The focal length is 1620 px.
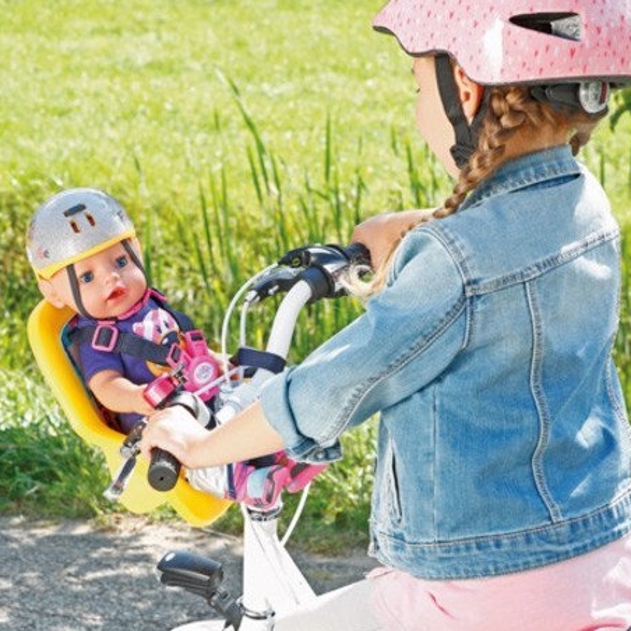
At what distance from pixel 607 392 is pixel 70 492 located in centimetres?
320

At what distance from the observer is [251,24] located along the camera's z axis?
47.4 feet

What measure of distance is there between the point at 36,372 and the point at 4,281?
101 centimetres

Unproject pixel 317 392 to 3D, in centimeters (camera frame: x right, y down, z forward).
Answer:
(0, 10, 217)

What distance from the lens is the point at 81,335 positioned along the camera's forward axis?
307 centimetres

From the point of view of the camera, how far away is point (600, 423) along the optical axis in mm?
2285

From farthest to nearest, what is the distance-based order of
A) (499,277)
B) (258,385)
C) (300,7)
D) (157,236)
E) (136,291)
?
(300,7)
(157,236)
(136,291)
(258,385)
(499,277)

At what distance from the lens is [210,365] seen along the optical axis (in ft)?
9.17

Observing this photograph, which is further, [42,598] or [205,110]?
[205,110]

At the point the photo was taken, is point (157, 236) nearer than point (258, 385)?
No

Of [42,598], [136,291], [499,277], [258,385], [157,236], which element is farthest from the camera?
[157,236]

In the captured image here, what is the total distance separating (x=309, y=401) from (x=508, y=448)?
27 cm

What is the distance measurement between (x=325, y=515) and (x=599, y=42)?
2.93 metres

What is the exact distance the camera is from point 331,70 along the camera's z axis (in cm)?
1247

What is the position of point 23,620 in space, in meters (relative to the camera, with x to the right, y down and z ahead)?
(-0.82, 0.85, 4.54)

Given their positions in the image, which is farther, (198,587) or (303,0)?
(303,0)

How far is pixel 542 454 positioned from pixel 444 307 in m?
0.26

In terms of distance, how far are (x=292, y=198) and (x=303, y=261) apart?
497 cm

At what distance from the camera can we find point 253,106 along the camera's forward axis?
1089 centimetres

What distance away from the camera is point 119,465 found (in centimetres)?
270

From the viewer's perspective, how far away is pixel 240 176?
847 cm

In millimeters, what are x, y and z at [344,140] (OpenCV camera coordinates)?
(175, -1070, 9897)

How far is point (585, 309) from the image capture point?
2224 mm
